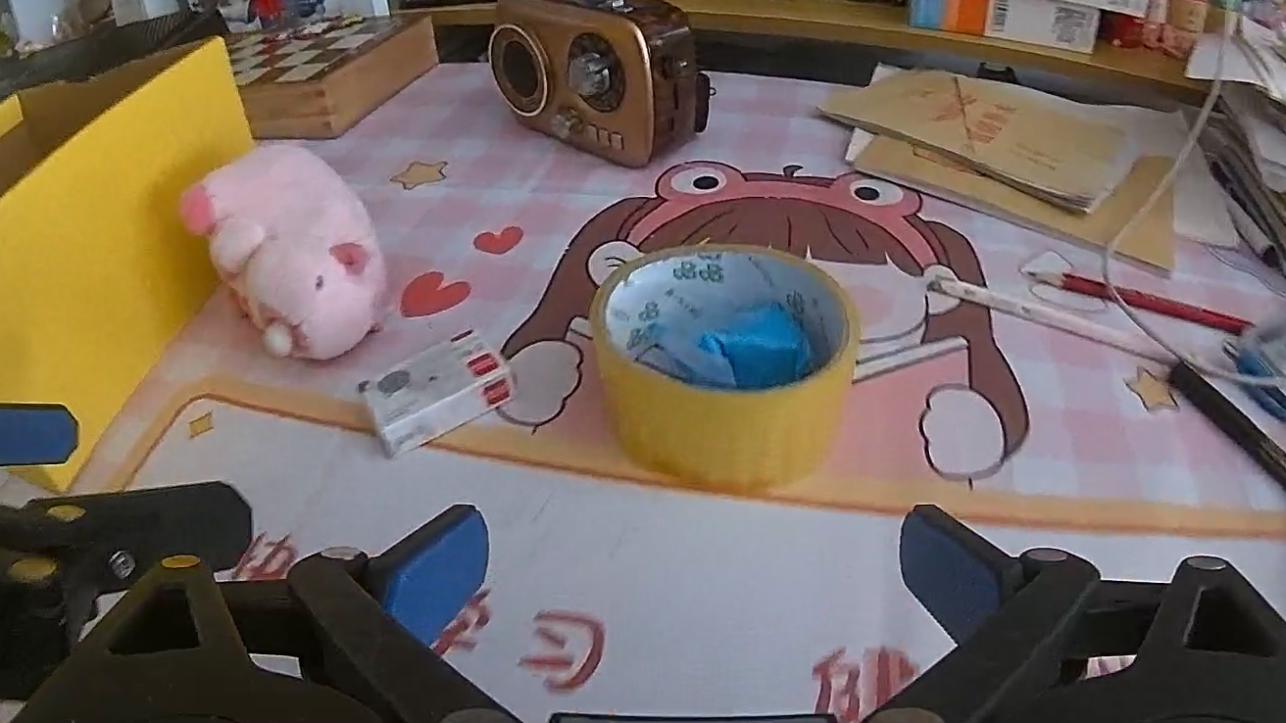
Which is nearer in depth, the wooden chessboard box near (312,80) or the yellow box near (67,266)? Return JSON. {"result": "yellow box"}
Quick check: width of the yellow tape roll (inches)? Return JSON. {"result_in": 3.2}
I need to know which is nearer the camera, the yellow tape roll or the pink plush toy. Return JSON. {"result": "yellow tape roll"}
